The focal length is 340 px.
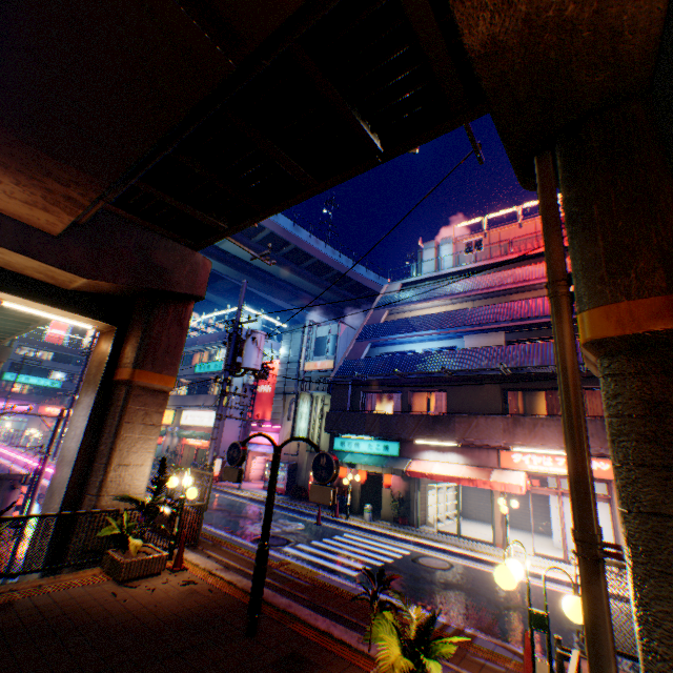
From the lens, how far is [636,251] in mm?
3312

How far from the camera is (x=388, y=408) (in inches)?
784

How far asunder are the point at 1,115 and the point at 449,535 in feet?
64.4

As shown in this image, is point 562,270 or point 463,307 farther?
point 463,307

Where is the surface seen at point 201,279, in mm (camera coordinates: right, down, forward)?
(-4590, -1947, 11430)

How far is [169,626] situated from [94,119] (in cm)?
852

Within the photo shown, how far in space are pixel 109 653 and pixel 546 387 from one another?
16.5 metres

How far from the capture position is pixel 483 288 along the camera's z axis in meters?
21.2

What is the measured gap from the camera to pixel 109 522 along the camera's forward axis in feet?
30.0

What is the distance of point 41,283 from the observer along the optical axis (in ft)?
30.1

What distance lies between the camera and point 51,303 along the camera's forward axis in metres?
9.27

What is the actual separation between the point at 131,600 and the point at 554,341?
8874 mm

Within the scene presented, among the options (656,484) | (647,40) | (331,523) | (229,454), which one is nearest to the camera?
(656,484)

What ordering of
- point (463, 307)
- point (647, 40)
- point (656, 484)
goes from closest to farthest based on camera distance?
point (656, 484), point (647, 40), point (463, 307)

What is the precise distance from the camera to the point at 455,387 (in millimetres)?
17469

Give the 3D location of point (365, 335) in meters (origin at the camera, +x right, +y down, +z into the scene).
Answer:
(2.00, -0.04, 23.30)

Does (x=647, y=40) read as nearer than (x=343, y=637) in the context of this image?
Yes

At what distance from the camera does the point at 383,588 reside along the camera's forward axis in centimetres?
472

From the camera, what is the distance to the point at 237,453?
7.59m

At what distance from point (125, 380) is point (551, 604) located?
13935mm

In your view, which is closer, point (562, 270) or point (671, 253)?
point (671, 253)

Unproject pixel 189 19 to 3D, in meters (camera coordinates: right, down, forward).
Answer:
(-1.63, -3.53, 3.74)

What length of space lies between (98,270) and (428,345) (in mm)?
17263
